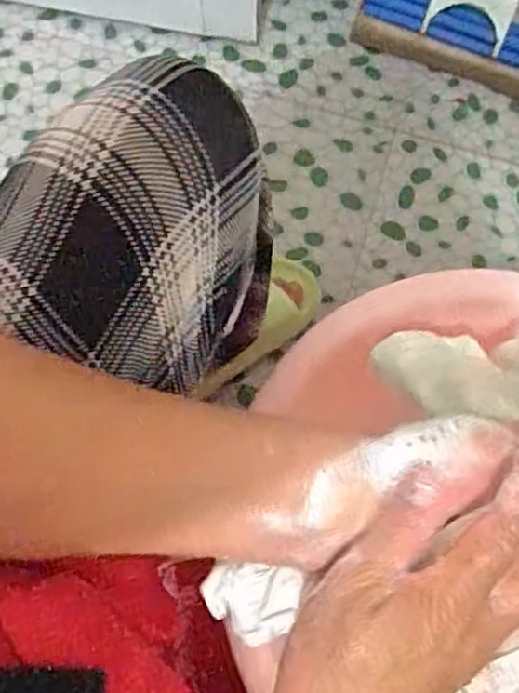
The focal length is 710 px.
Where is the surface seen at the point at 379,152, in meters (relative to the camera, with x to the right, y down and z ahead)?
(0.158, -0.257, 0.928)

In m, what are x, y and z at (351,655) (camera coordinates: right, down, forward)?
(0.034, 0.114, 0.266)

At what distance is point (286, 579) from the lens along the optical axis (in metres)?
0.342

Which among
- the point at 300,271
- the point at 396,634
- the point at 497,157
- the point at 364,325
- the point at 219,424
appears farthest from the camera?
the point at 497,157

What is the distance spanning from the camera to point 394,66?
3.100 ft

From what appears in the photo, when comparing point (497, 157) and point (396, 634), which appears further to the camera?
point (497, 157)

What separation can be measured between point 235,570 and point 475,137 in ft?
2.477

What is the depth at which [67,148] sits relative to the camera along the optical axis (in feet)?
1.044

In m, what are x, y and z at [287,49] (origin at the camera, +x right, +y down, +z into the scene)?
(0.039, -0.409, 0.967)

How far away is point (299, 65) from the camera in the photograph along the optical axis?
96.0 centimetres

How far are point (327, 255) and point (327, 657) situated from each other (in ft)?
2.142

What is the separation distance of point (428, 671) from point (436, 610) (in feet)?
0.069

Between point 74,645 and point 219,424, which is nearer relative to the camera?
point 219,424

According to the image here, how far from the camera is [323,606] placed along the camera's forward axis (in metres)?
0.276

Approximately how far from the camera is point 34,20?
3.207ft

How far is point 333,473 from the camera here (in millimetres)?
297

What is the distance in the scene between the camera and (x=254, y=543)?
11.81 inches

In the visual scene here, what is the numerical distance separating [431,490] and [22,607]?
19.8 cm

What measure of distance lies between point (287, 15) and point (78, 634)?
34.92 inches

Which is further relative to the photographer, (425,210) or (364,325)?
(425,210)

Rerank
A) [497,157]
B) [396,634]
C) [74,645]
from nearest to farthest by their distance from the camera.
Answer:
[396,634] → [74,645] → [497,157]

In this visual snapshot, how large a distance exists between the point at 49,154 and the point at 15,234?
40 millimetres

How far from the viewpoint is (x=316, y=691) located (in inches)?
10.54
